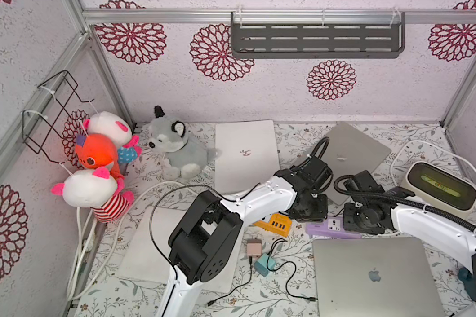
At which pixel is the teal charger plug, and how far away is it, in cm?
(265, 264), 86.7 cm
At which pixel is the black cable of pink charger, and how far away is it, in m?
(251, 260), 0.902 m
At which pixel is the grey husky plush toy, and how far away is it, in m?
(186, 156), 1.012 m
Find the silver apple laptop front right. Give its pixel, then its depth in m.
(358, 279), 0.865 m
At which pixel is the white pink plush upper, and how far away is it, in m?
(110, 125), 0.956 m
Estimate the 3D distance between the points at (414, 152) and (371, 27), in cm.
44.8
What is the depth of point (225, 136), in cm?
120.3
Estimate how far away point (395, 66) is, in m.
1.106
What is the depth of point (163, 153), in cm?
99.6
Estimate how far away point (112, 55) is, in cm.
104.8
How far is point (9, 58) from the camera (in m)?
0.708
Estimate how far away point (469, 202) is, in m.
0.947
